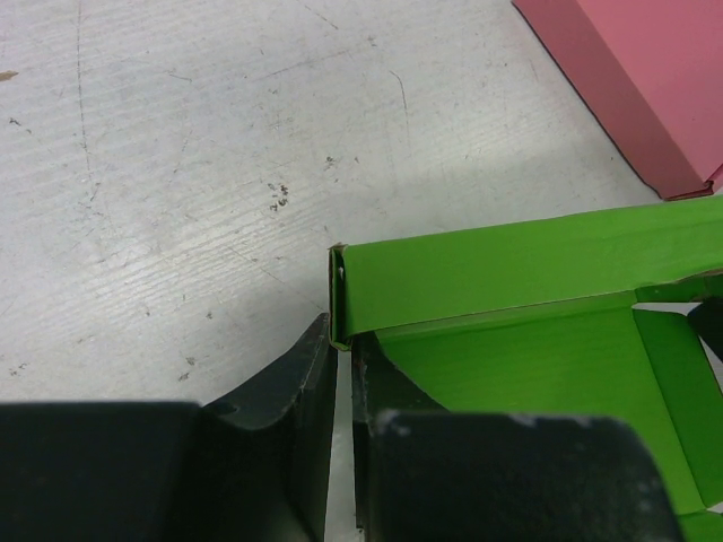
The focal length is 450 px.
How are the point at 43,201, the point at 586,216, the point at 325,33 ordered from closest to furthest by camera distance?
the point at 586,216, the point at 43,201, the point at 325,33

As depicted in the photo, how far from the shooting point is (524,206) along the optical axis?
207 mm

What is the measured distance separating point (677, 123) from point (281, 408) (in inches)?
8.50

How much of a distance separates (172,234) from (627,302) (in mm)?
197

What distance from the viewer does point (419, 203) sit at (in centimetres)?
19.7

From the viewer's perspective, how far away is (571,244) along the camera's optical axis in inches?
4.36

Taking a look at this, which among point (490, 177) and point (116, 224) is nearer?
point (116, 224)

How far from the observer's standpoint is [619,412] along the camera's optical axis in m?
0.182

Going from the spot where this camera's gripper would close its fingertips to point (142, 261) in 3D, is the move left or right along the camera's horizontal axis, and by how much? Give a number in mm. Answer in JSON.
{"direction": "left", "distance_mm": 80}

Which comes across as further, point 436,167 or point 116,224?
point 436,167

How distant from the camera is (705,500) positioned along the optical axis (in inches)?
6.91

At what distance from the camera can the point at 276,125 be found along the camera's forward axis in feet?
0.606

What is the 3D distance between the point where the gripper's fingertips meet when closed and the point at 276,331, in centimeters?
4.5

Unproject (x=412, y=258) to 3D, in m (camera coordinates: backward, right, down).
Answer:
(-0.111, 0.013, -0.004)

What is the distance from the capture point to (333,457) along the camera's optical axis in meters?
0.046

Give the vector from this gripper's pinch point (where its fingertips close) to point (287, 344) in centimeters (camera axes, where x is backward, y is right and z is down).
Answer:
(-3.4, -2.5, 1.1)

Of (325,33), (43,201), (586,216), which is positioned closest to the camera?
(586,216)

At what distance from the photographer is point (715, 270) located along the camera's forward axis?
10.9 cm

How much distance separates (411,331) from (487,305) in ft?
0.270

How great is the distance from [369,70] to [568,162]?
0.342 ft

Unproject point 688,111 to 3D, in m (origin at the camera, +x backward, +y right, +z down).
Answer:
(-0.196, 0.147, -0.074)

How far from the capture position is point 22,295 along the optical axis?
0.539ft

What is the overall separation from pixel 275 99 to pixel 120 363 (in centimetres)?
12.2

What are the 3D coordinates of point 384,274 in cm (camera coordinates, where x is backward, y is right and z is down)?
(-11.0, 0.6, 0.0)

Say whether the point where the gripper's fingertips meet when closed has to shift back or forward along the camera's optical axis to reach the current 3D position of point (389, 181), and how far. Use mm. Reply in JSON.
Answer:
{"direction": "forward", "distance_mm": 45}

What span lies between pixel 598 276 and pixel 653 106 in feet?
0.438

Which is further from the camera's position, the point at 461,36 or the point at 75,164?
the point at 461,36
